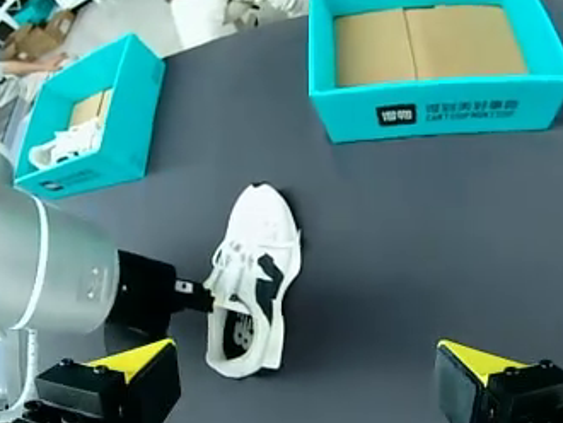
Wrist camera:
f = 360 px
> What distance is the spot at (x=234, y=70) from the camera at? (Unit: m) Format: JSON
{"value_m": 0.706}
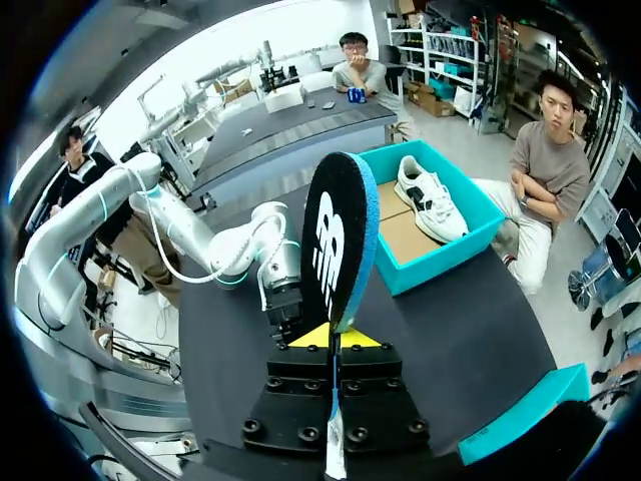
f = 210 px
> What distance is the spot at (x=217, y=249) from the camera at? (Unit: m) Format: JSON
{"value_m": 0.400}
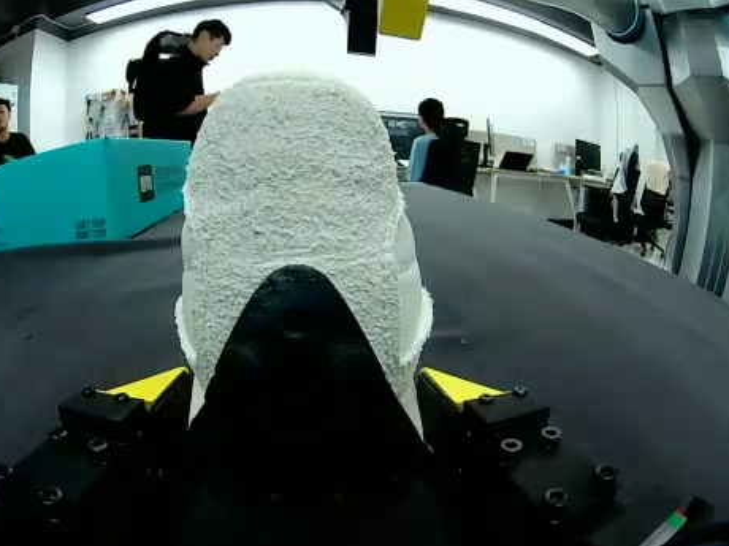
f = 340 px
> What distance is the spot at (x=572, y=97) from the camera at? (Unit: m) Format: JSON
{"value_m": 3.340}
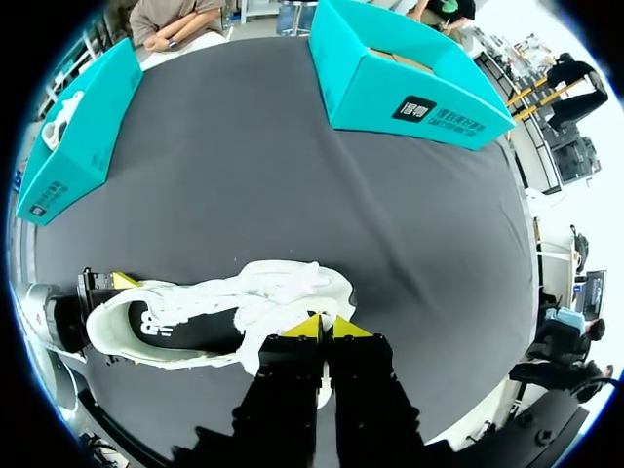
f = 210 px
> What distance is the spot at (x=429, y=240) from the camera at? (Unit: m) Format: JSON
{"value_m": 0.287}
